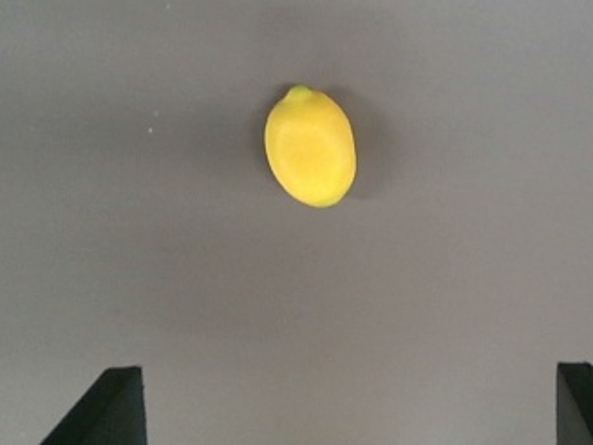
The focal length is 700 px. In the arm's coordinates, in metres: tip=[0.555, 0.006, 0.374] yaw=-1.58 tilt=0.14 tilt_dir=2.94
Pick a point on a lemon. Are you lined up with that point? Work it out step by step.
Lemon: pixel (310, 145)
Going straight down, the gripper lands at: (390, 77)
Gap right in the image ≈ -0.055 m
Gap up in the image ≈ -0.039 m
Image right, in the arm's axes = (cos(yaw), sin(yaw)) = (cos(-1.58), sin(-1.58)) = (-0.009, -1.000)
Image up, in the arm's axes = (-sin(yaw), cos(yaw)) = (1.000, -0.009)
Move = gap right × image right + gap up × image up = -0.055 × (-0.009, -1.000) + (-0.039) × (1.000, -0.009) = (-0.039, 0.055) m
Goal = tip + move = (0.555, 0.006) + (-0.039, 0.055) = (0.516, 0.061) m
Length of the move = √((-0.039)² + 0.055²) = 0.067 m
Lined up (within 0.02 m)? 0.067 ≥ 0.02, so no
